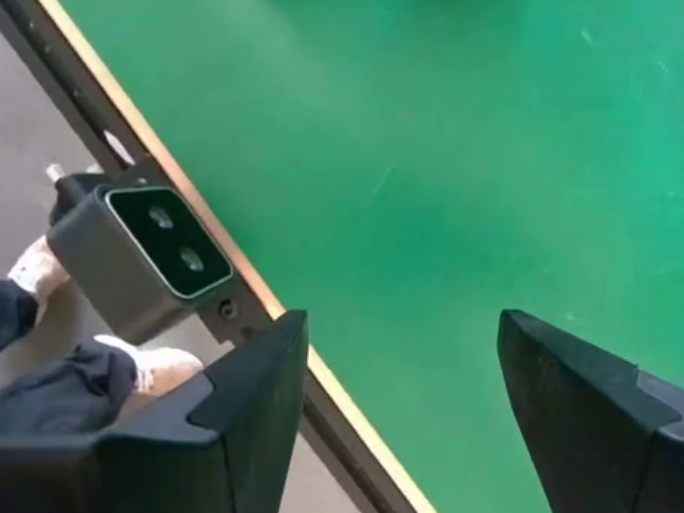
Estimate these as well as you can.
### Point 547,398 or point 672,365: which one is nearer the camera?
point 547,398

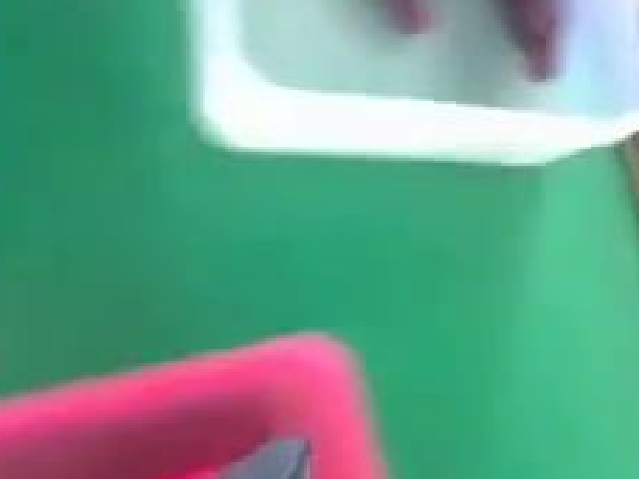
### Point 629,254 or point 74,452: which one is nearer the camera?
point 74,452

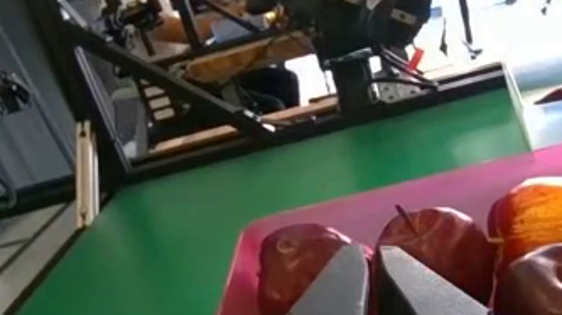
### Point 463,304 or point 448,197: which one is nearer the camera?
point 463,304

